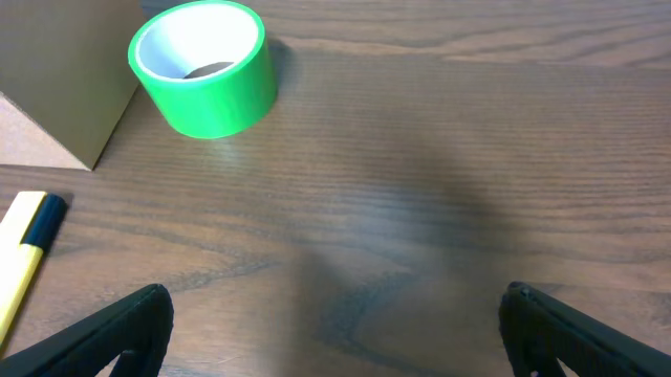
Query: Along the approach direction, how far must the gripper still advance to reach the green roll at x=206, y=32?
Result: 210 millimetres.
Query: Where do I need to move, side to side and up and down, to be pointing at the green roll at x=206, y=32?
Result: Left: 98 millimetres, up: 71 millimetres.
